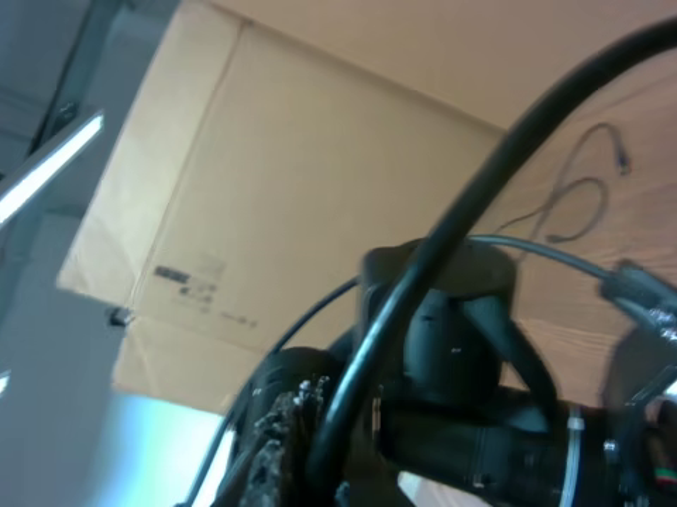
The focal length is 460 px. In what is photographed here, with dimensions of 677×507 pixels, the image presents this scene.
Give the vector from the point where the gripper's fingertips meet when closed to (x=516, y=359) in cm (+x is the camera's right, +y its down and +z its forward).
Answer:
(8.0, 1.1, 10.4)

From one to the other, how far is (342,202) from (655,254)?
1.885 ft

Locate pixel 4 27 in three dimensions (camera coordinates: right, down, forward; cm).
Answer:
(-228.0, -154.7, 300.6)

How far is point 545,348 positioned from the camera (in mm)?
720

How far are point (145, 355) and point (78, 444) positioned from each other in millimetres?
3206

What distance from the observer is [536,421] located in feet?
0.704

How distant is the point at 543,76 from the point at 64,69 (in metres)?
3.560

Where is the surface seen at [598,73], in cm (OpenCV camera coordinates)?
(4.6, -3.2, 8.2)

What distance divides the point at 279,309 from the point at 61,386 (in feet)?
10.715

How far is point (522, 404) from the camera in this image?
22.1 centimetres

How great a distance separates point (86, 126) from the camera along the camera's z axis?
322.3 cm

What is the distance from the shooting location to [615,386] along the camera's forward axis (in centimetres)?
20.5

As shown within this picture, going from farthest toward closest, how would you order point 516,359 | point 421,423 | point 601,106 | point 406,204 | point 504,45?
point 406,204 → point 601,106 → point 504,45 → point 421,423 → point 516,359

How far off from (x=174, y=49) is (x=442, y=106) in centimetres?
58.4

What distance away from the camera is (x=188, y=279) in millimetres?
925

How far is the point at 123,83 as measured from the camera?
3459 millimetres

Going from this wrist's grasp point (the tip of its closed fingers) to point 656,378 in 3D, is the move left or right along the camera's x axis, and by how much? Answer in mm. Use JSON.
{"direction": "right", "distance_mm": 128}

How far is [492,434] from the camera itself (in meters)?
0.215

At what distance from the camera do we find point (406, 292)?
80 millimetres

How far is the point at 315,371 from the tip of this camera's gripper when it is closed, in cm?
15.1

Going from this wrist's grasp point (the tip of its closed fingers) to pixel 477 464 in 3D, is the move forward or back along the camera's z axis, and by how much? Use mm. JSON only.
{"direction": "forward", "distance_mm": 118}

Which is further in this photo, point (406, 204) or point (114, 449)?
point (114, 449)

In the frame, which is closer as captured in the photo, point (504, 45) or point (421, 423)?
point (421, 423)

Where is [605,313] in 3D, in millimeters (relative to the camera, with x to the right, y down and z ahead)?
(359, 80, 624)

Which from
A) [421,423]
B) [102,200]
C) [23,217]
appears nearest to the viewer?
[421,423]

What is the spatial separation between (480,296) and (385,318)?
0.388ft
